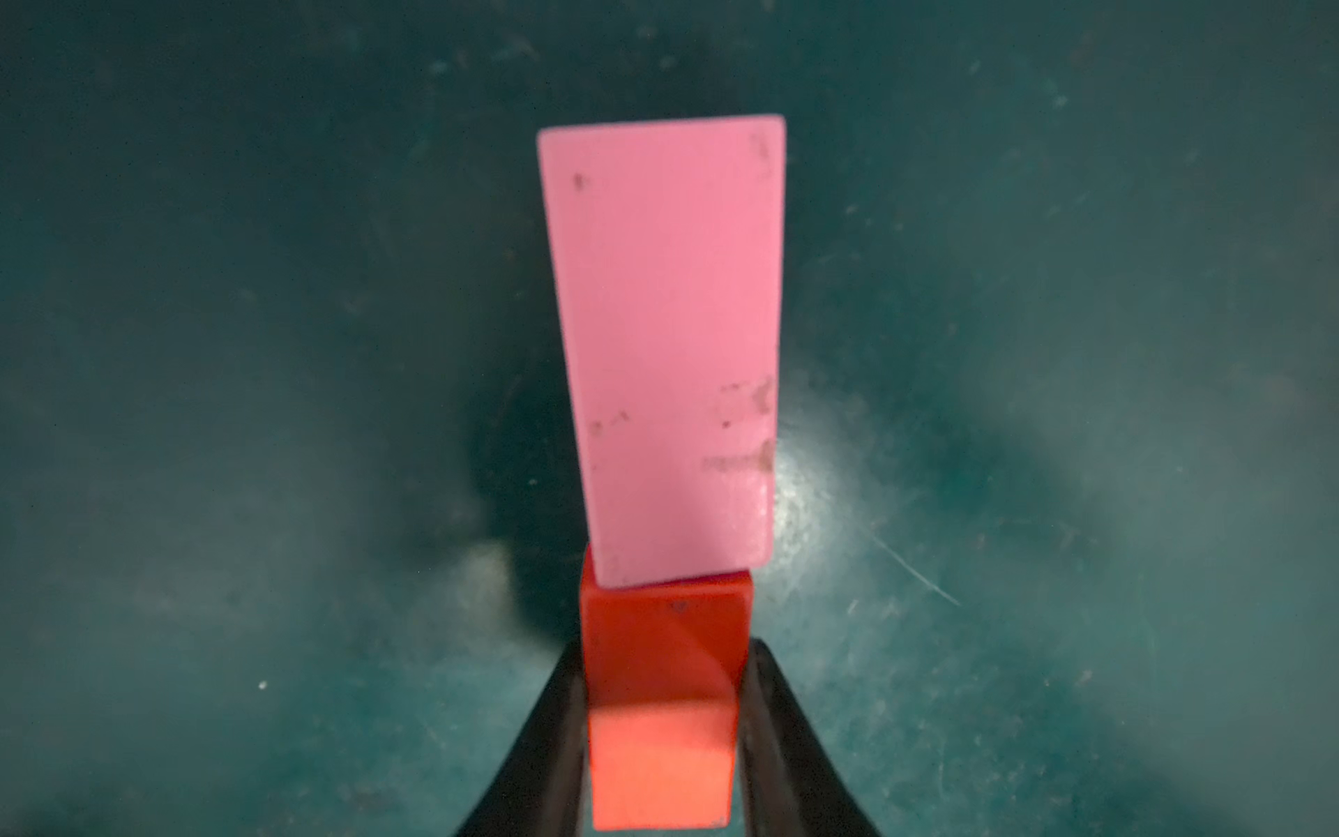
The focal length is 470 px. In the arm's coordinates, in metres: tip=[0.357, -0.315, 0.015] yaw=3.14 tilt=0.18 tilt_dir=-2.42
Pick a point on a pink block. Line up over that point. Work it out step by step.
Pink block: at (671, 475)
Going straight down, the gripper lands at: (665, 673)
Gap right in the image ≈ 0.000 m
Gap up in the image ≈ 0.049 m
Image right, in the arm's axes = (cos(yaw), sin(yaw)) = (cos(3.14), sin(3.14)) = (-1.000, 0.002)
Image up, in the arm's axes = (-sin(yaw), cos(yaw)) = (-0.002, -1.000)
Move = gap right × image right + gap up × image up = 0.000 × (-1.000, 0.002) + 0.049 × (-0.002, -1.000) = (0.000, -0.049) m
New position = tip + move = (0.357, -0.315) + (0.000, -0.049) = (0.357, -0.364) m
Length of the move = √(0.000² + (-0.049)²) = 0.049 m
Lined up before the move (within 0.02 m)? 0.049 ≥ 0.02, so no
